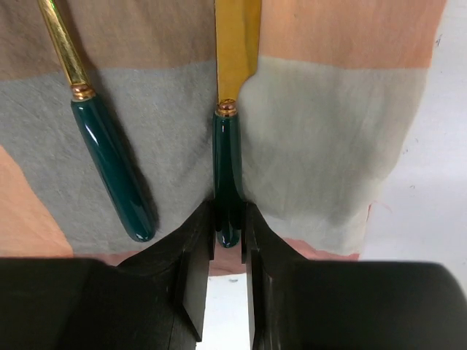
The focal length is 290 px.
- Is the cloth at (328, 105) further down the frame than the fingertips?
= no
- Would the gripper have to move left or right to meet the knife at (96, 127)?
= left
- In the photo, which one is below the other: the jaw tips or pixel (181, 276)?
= pixel (181, 276)
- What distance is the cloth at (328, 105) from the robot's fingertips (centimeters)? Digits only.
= 7.4
